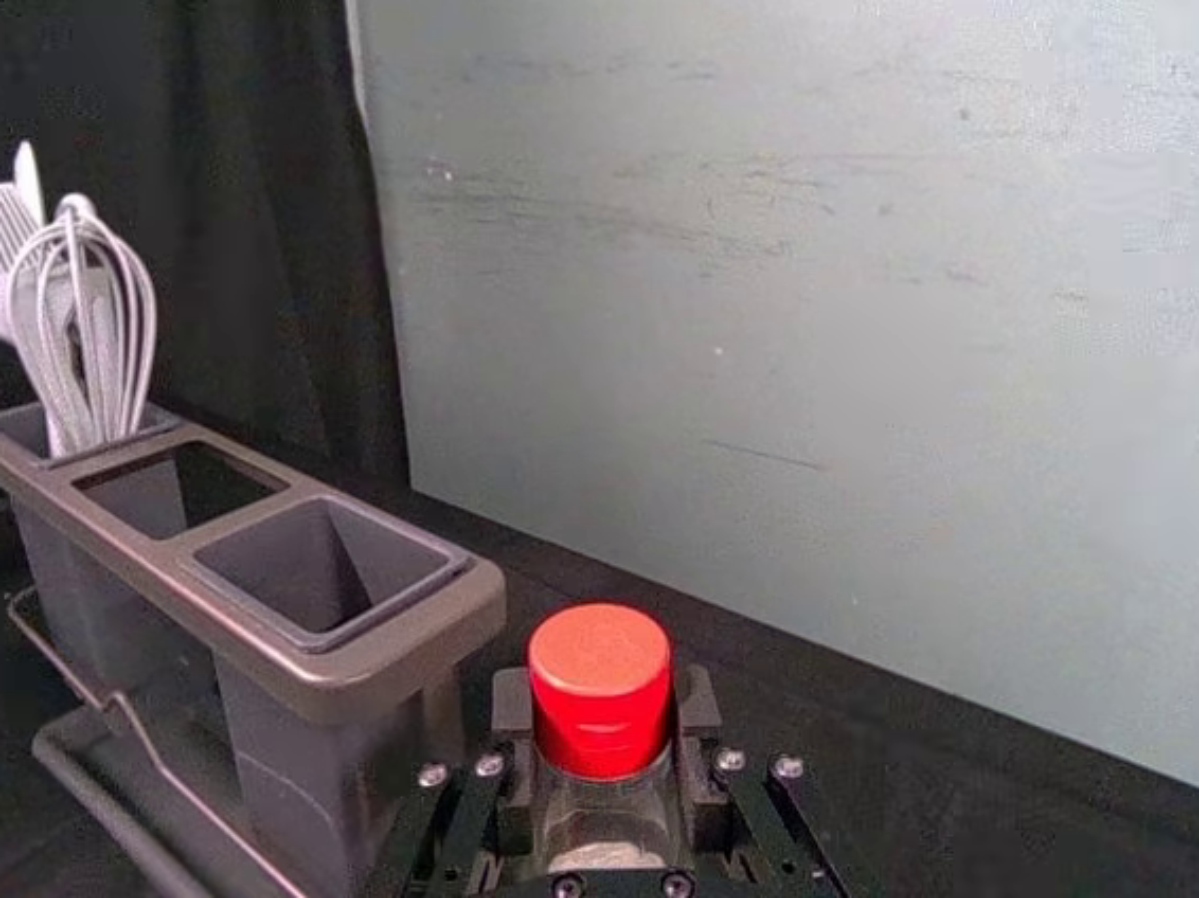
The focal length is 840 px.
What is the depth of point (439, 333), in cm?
97.0
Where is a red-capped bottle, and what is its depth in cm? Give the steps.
Location: (600, 676)
Endpoints: (536, 739), (669, 733)
Size in the image = √((669 - 536)² + (739 - 733)²) = 133 px
Actual size ≈ 2.3 cm
Distance from the camera = focal length × actual size / size in the image = 840 × 2.3 / 133 = 14.5 cm
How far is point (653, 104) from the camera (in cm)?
72.0
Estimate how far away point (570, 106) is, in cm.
77.0
